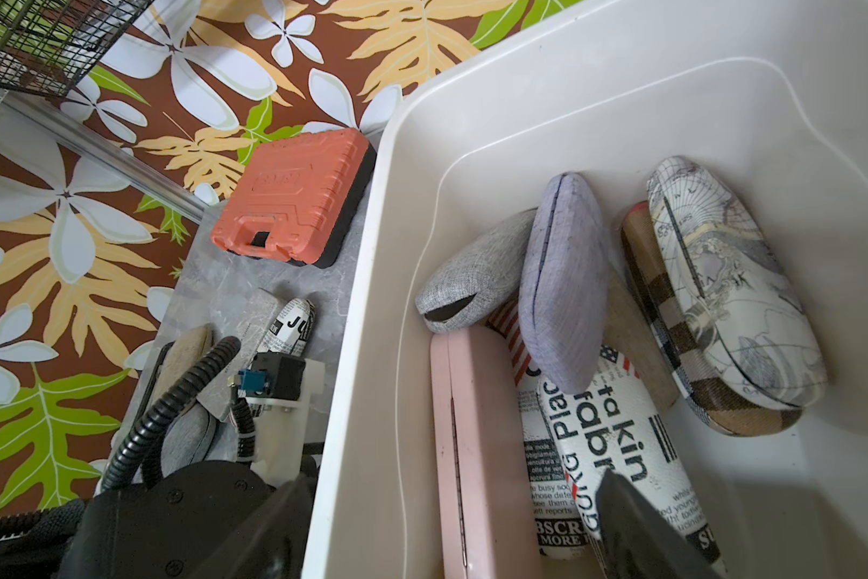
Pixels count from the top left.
Along the tool's pointing axis, how far past the tip is the brown plaid case at 736,418? Use a full sentence.
=> To be level with the brown plaid case at 736,418, the gripper must still advance 9 centimeters.
How far away along the pointing direction is the pink case at 492,559 from the gripper fingertips? Use a full sentence.
=> Along where the gripper points, the separation between its tips and the pink case at 492,559 is 4 centimeters.
Looking at this wrist-camera photo, should the end effector go up or down to be pointed right at the pink case at 492,559? Use a full sentence.
=> To face the pink case at 492,559 head-on, the arm should shift in its camera frame down.
Give me the side offset to the brown plaid case at 736,418, measured from the fingertips. Use a full sentence.
=> Measured sideways from the fingers, the position of the brown plaid case at 736,418 is 16 centimeters to the right.
